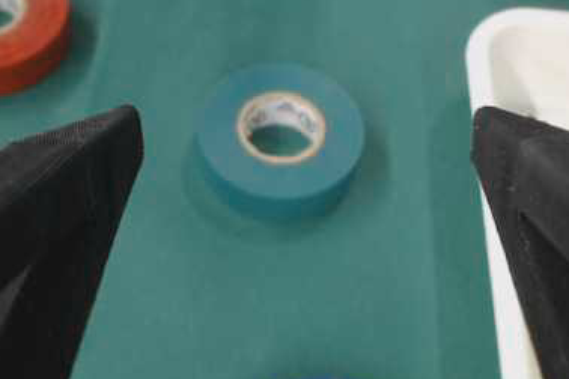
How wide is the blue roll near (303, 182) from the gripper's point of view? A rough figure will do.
7 cm.
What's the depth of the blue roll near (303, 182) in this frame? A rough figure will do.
38 cm.
